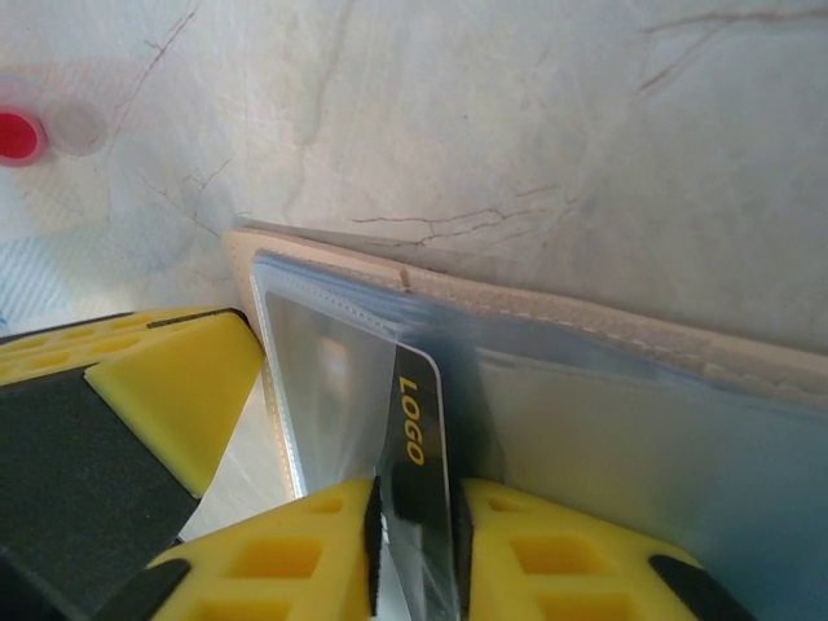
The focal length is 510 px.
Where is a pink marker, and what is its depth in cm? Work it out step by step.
Pixel: (21, 130)
Endpoints: (23, 110), (23, 166)
Apparent span = 166 − 110 = 56 px
Physical span ≈ 2.0 cm
Depth = focal length × physical span ÷ apparent span = 510 × 2.0 ÷ 56 = 18.2 cm
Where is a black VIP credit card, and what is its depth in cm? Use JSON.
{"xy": [415, 490], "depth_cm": 9.0}
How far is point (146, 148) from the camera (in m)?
0.135
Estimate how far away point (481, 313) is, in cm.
7.8
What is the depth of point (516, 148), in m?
0.064
